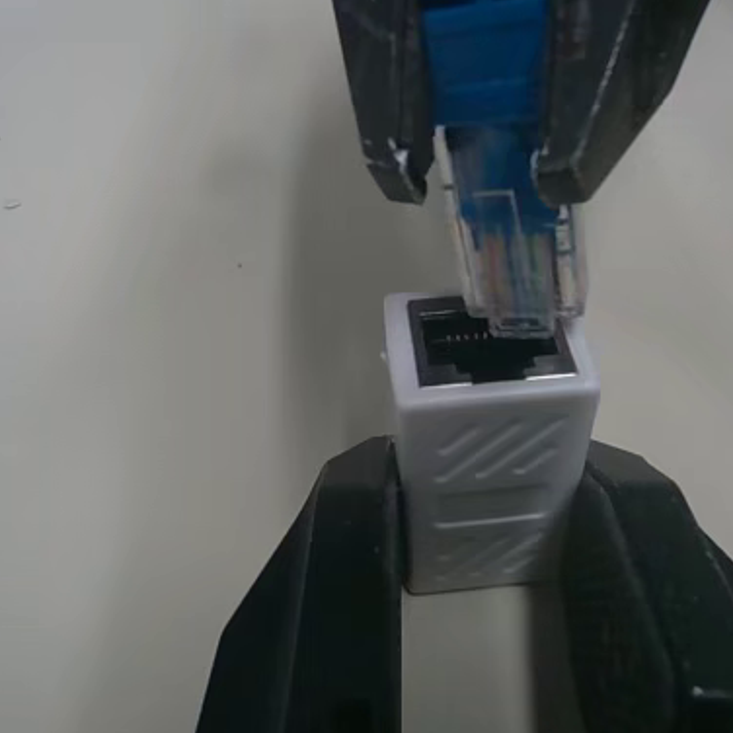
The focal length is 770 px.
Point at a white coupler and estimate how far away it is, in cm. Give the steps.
Pixel: (488, 441)
Endpoints: (396, 446), (591, 429)
Size in pixels = √((591 − 396)² + (446 − 429)²) = 196 px
Physical size ≈ 2.0 cm
Depth = focal length × physical size / size in pixels = 770 × 2.0 / 196 = 7.9 cm
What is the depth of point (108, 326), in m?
0.131
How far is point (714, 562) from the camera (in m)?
0.067
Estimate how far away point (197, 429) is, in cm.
11.7
